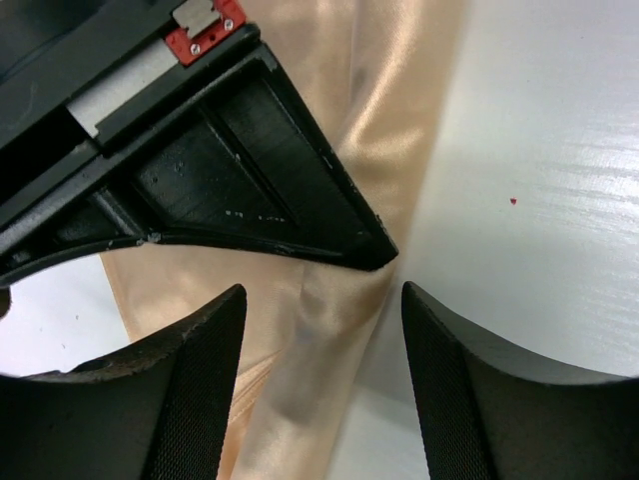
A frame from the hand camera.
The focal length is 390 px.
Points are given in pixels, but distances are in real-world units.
Query: Quick check: how far is the spot at pixel (110, 233) from the spot at pixel (308, 318)? Round it.
Result: 8 centimetres
Query: Estimate how far from the lens the spot at pixel (110, 233) is. Round it.
Result: 11 centimetres
Query: From the viewpoint of this shot, is the spot at pixel (308, 318) under 7 centimetres away? Answer yes or no.
Result: no
Query: Taking the spot at pixel (196, 338) as the reference, how far behind it is the spot at pixel (257, 420) in depth? Round it.
Result: 8 centimetres
